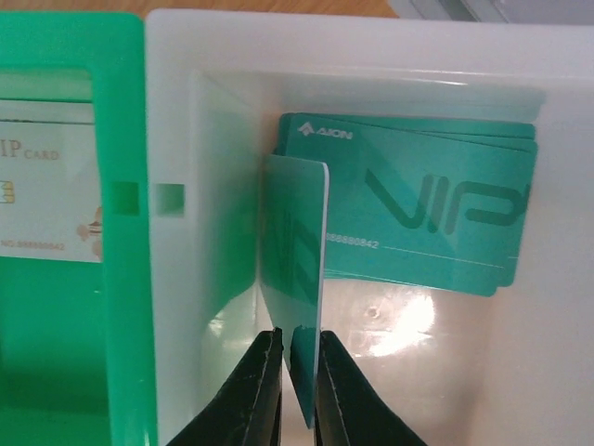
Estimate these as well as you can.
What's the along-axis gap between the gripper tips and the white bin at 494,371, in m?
0.037
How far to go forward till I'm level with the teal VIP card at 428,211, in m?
0.049
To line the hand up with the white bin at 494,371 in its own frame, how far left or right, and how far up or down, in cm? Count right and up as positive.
(+8.2, -4.9)
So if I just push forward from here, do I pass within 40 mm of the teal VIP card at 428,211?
no
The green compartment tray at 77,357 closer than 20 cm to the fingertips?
yes
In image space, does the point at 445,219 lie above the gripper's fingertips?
yes
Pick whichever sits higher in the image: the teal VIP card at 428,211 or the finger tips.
the teal VIP card at 428,211
